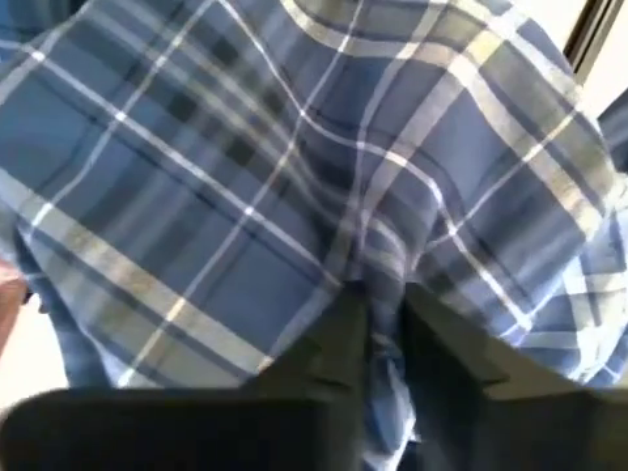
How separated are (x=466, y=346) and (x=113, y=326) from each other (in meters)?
0.09

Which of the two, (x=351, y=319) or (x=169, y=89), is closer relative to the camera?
(x=351, y=319)

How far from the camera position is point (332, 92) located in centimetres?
11.7

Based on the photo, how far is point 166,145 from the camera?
4.30 inches

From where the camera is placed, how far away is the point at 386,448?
0.311 ft

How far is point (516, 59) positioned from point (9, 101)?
0.13 metres

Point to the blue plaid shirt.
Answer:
(315, 170)

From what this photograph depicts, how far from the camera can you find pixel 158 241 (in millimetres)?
110

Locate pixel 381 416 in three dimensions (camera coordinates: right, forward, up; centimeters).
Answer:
(1.5, 9.4, -4.1)

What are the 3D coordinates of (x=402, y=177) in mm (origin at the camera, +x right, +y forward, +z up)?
(22, 106, 15)

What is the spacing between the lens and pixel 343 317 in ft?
0.27

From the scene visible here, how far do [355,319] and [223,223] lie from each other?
4.8cm

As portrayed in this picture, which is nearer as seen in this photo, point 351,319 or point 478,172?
point 351,319

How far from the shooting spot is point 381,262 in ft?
0.31

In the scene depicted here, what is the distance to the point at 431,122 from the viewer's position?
0.349 feet

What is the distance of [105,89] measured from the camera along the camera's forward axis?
0.11m

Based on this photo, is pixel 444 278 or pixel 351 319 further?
pixel 444 278

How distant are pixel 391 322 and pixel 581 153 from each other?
0.242 feet
